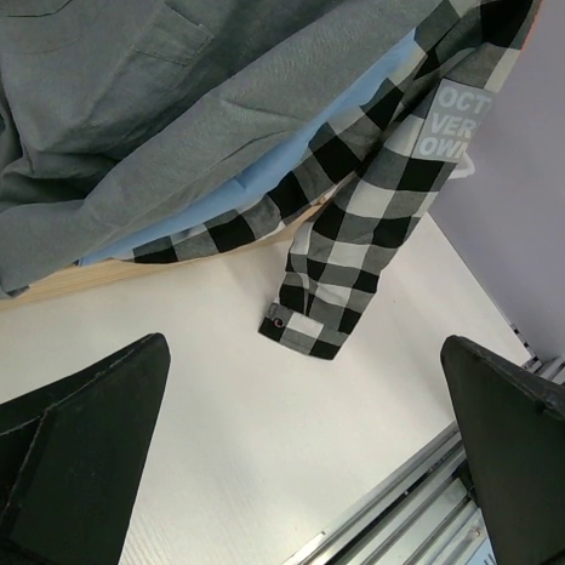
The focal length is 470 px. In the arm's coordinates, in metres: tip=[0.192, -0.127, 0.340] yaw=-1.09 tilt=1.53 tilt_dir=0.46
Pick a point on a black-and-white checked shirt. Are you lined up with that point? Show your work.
Black-and-white checked shirt: at (364, 153)
Spot straight below the gripper: (101, 520)
Gap right in the image ~ 0.113 m
Gap up in the image ~ 0.279 m
Image right, in the arm's axes = (cos(yaw), sin(yaw)) = (cos(-1.09), sin(-1.09)) = (0.462, -0.887)
Image up, in the arm's axes = (-sin(yaw), cos(yaw)) = (0.887, 0.462)
Move = gap right * image right + gap up * image up = 0.113 * (0.462, -0.887) + 0.279 * (0.887, 0.462) = (0.300, 0.029) m
Goal = tip + move = (0.192, -0.127) + (0.300, 0.029) = (0.492, -0.098) m
Length of the move = sqrt(0.300**2 + 0.029**2) = 0.301 m
Lined up (within 0.02 m)? 0.301 >= 0.02, so no
